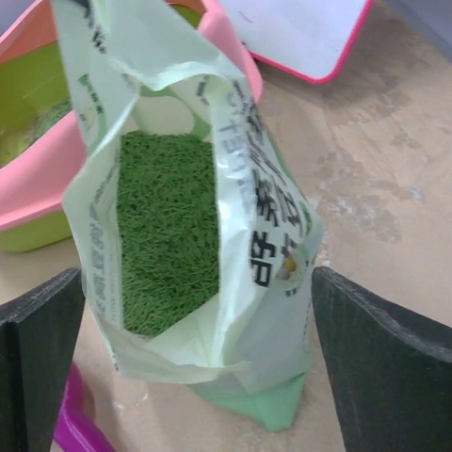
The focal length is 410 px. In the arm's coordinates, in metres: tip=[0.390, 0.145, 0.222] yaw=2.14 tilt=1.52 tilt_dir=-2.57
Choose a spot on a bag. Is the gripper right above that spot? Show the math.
Bag: pixel (256, 386)
Where the gripper would land: (236, 388)
Error right in the picture ≈ 0.014 m
Error up in the picture ≈ 0.001 m
Picture right, in the arm's axes = (cos(yaw), sin(yaw)) = (cos(2.14), sin(2.14)) = (-0.539, 0.842)
Picture up, in the arm's axes = (-sin(yaw), cos(yaw)) = (-0.842, -0.539)
Move = error right × picture right + error up × picture up = 0.014 × (-0.539, 0.842) + 0.001 × (-0.842, -0.539) = (-0.008, 0.011) m
New position = tip + move = (0.390, 0.145) + (-0.008, 0.011) = (0.382, 0.156) m
Distance to move = √((-0.008)² + 0.011²) = 0.014 m
Lined up (within 0.02 m)? 0.014 < 0.02, so yes
